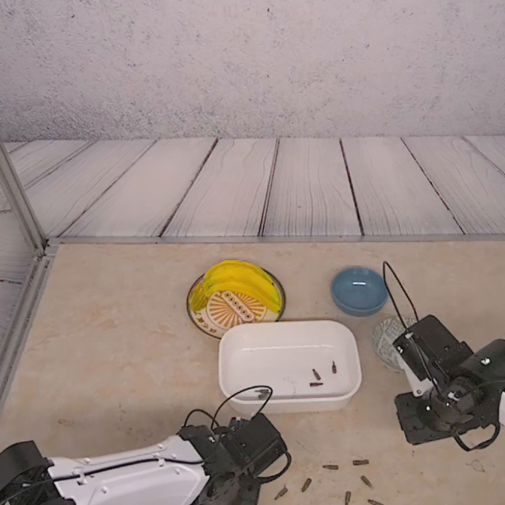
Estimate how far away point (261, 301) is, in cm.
109.1
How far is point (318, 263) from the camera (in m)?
1.194
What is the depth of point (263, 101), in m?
1.023
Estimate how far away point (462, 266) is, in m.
1.185
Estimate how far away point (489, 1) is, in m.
0.886
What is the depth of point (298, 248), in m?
1.220
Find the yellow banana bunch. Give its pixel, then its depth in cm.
(229, 275), 109.3 cm
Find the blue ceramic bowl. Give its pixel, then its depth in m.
(359, 292), 1.113 m
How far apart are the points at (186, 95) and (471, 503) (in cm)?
84.6
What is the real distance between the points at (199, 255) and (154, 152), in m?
0.244
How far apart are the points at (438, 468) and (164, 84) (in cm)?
81.6
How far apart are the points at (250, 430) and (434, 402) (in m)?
0.232
